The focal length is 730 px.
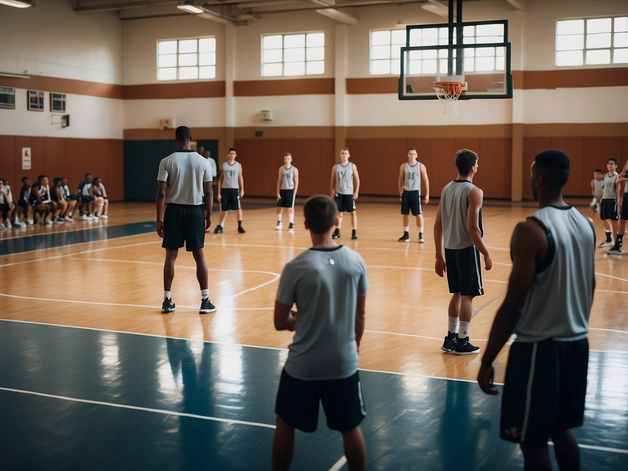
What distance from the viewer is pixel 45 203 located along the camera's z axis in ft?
58.4

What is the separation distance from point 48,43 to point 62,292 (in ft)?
53.2

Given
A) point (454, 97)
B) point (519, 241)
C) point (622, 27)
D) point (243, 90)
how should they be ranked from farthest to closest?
point (243, 90)
point (622, 27)
point (454, 97)
point (519, 241)

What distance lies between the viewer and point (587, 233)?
3122mm

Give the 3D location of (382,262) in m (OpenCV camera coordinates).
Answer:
(1.10, 0.43, 11.61)

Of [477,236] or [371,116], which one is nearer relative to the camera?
[477,236]

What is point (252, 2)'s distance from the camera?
76.1 ft

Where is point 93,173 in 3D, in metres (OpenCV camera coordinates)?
(-7.77, -2.19, 25.56)

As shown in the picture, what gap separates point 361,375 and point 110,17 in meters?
23.3

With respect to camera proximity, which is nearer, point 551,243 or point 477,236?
point 551,243

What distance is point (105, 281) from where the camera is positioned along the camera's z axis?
988 cm

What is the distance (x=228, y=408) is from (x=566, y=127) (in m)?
20.8

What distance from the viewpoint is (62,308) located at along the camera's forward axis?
26.5 ft

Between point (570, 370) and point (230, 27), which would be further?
point (230, 27)

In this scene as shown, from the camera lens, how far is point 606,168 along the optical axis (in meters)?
22.8

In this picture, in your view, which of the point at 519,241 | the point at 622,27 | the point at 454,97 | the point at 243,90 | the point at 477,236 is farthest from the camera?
the point at 243,90

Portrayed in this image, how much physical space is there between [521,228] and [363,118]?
22.6 m

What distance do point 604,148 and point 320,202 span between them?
21.6 metres

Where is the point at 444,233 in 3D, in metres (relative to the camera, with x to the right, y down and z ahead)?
(1.10, -0.01, 6.14)

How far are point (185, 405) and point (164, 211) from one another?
3336 millimetres

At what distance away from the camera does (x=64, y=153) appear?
2388 cm

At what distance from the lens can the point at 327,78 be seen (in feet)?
83.1

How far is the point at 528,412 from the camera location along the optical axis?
3.01 m
